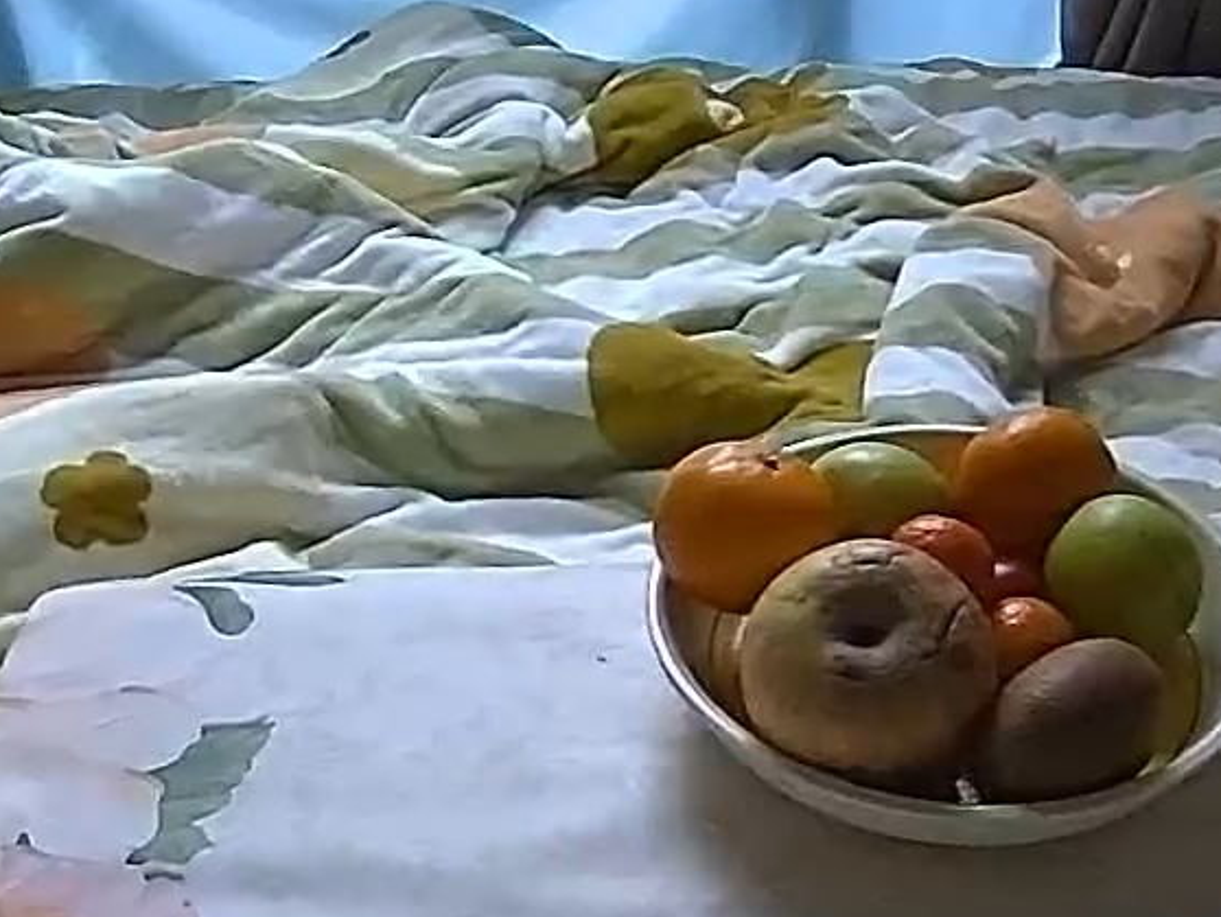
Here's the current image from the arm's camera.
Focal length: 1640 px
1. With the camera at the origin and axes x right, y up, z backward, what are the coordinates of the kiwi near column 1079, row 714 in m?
0.125, -0.038, -0.437
